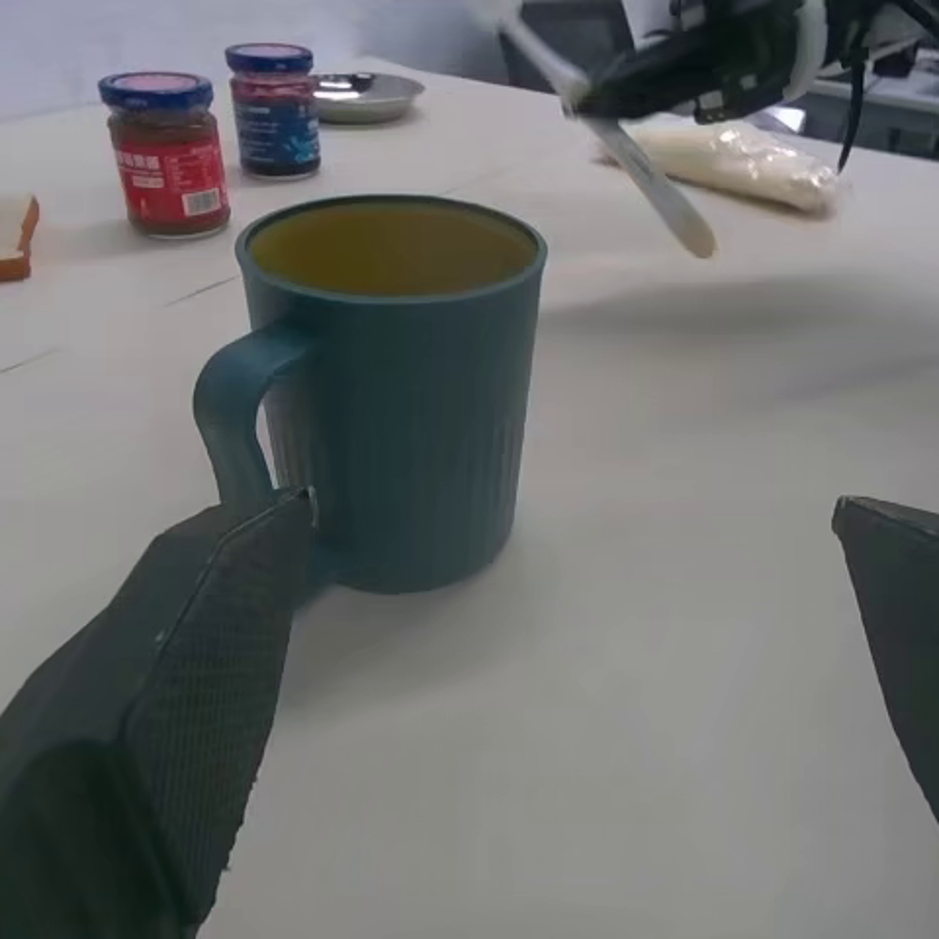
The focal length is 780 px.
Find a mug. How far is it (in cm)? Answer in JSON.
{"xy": [388, 394], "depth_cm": 18.7}
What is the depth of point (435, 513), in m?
0.21
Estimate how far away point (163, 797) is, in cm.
6.1
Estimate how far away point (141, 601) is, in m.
0.07
